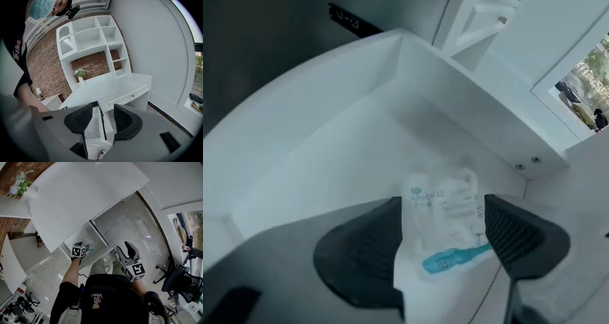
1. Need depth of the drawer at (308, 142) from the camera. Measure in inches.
7.1 in
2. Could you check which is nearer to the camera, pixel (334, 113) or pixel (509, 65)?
pixel (334, 113)
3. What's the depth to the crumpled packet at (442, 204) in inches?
6.4 in
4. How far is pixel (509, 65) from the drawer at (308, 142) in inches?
47.0 in
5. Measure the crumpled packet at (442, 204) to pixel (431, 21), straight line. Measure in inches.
8.9 in
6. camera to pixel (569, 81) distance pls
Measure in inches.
23.7 in
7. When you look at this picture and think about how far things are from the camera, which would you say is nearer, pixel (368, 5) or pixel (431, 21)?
pixel (431, 21)
